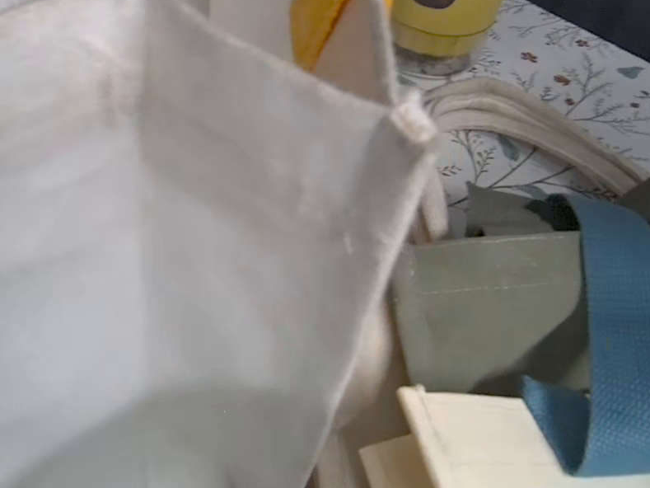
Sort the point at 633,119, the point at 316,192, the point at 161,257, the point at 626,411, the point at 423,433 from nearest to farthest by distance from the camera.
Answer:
the point at 316,192 → the point at 161,257 → the point at 423,433 → the point at 626,411 → the point at 633,119

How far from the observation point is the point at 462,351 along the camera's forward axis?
271 mm

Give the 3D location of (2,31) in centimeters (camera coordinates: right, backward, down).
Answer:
(-5.3, -8.4, -3.3)

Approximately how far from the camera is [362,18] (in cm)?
12.0

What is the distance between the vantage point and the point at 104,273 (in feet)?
0.452

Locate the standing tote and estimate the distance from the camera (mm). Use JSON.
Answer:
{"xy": [27, 232], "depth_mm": 117}

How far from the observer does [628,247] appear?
11.79 inches

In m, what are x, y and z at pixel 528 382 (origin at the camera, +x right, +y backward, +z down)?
(0.088, -0.262, 0.057)

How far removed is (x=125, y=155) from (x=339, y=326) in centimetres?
5.9

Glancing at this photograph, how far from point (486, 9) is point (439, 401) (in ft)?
1.150

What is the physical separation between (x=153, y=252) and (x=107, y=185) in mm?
23

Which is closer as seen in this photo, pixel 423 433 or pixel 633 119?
pixel 423 433

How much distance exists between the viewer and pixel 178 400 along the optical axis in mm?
187

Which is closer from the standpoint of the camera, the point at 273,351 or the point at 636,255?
the point at 273,351

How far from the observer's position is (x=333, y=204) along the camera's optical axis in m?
0.103

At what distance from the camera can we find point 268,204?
0.113 m

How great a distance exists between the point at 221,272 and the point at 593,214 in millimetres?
244

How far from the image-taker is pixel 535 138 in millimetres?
454
